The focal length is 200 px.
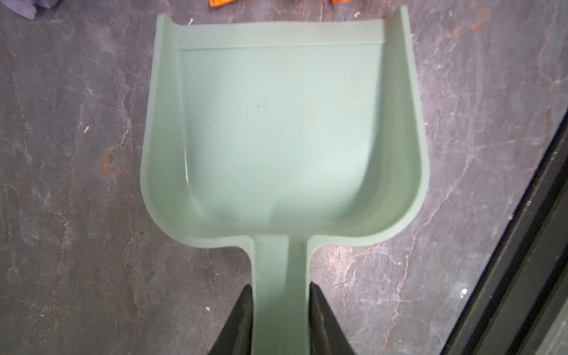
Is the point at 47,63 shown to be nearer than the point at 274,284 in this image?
No

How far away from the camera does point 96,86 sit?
132 millimetres

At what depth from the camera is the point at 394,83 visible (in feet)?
0.377

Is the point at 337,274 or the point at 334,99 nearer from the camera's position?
the point at 334,99

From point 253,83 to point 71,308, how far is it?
0.206 metres

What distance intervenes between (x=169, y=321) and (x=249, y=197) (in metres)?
0.113

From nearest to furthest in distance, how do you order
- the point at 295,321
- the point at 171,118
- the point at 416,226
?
the point at 295,321
the point at 171,118
the point at 416,226

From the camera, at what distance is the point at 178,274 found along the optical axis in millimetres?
145

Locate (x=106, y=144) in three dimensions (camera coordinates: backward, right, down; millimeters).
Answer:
(-136, -120, -23)

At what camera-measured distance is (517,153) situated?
132mm

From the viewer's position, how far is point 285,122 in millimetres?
123

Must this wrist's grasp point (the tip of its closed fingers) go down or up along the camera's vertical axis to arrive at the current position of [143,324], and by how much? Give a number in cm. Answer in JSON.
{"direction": "down", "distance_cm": 5.2}

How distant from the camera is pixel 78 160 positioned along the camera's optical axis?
13.7 cm

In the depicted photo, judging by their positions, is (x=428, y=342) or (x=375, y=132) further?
(x=428, y=342)

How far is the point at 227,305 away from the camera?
0.147 meters

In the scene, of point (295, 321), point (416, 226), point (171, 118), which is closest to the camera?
point (295, 321)

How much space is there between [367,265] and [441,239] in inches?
2.14

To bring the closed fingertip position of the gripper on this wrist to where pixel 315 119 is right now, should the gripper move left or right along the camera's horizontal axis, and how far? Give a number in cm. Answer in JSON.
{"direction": "right", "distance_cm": 2.1}

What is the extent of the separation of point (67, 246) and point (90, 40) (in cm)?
13.4

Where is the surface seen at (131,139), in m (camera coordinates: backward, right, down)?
(-0.135, -0.102, -0.026)

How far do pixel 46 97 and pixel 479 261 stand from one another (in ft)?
1.039

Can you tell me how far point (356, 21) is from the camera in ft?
0.410

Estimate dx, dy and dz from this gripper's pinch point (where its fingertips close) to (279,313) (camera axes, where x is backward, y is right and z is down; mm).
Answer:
(14, 0, -1)

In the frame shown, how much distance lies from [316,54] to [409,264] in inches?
5.81

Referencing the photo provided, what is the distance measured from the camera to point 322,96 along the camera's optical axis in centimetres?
12.2

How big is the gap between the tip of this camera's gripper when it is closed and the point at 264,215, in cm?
4.5

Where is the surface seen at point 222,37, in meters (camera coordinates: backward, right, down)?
(-0.124, -0.037, -0.084)
